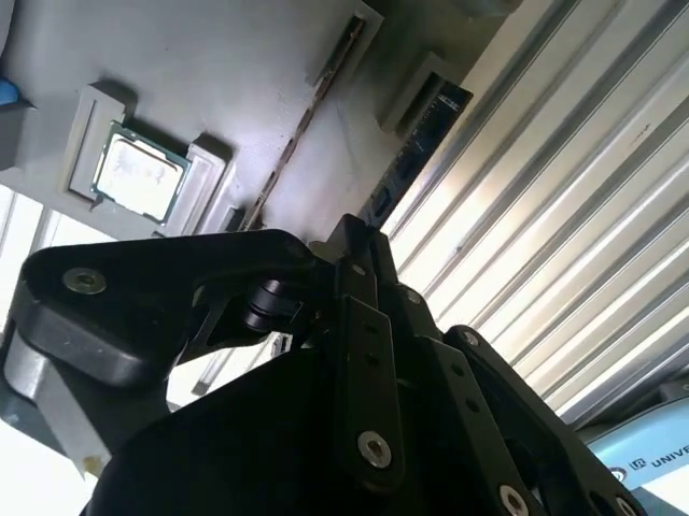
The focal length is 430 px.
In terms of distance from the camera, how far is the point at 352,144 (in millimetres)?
197

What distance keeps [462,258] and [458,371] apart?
0.495 feet

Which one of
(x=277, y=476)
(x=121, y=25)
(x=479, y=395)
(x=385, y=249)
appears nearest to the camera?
(x=277, y=476)

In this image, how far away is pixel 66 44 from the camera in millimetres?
177

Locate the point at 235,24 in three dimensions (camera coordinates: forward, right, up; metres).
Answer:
(0.174, -0.045, 0.096)

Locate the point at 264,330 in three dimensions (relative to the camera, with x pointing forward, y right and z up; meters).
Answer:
(0.109, -0.020, -0.019)

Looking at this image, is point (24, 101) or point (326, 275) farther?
point (24, 101)

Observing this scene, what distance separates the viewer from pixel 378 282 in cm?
12.8

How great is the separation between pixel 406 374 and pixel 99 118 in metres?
0.17

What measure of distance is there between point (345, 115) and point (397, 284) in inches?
3.82

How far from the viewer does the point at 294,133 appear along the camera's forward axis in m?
0.20

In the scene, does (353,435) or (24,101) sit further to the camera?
(24,101)

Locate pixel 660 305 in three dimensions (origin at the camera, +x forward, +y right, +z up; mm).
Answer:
(251, 189, -29)

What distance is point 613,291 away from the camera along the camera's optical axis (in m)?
0.24

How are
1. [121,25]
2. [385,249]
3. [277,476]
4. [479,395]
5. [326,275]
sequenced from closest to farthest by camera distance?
1. [277,476]
2. [479,395]
3. [326,275]
4. [385,249]
5. [121,25]

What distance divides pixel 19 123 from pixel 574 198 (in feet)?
0.88

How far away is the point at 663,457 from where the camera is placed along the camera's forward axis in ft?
0.87

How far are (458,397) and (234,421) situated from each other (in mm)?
41

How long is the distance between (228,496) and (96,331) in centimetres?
3.2

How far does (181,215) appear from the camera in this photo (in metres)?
0.20

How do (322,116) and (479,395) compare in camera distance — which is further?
(322,116)

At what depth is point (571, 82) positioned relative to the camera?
0.626ft

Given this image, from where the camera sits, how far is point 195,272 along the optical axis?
88mm
